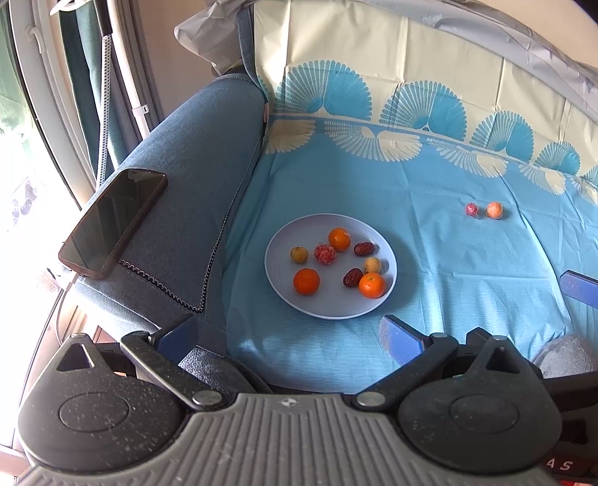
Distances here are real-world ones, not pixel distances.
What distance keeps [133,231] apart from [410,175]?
579mm

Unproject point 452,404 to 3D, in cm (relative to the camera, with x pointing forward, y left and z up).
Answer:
(5.2, -3.9, -3.8)

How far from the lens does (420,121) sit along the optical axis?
67.1cm

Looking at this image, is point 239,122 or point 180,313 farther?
point 239,122

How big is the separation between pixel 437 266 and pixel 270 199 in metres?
0.332

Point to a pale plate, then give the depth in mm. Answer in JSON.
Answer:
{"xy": [284, 295], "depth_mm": 378}

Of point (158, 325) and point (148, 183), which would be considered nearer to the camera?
point (158, 325)

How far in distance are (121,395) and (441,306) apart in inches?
16.67

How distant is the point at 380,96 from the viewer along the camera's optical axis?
64.6 cm

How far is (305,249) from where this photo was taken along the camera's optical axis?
16.83 inches

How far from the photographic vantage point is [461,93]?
1.943 ft

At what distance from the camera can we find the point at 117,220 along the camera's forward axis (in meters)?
0.272

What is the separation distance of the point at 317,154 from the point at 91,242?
538 mm

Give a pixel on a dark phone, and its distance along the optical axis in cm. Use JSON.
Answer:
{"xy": [112, 221], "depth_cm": 26.9}

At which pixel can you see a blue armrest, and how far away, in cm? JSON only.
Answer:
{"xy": [187, 180], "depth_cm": 36.2}

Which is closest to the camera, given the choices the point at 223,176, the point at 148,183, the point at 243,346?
the point at 148,183

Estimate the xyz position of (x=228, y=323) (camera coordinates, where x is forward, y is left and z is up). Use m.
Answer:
(0.360, 0.084, -0.099)

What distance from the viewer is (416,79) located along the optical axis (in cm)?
59.8

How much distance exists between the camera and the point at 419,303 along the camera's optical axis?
1.265 ft

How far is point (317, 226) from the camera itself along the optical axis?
18.54 inches

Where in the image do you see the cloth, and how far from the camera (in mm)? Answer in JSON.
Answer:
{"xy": [430, 269], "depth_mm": 423}
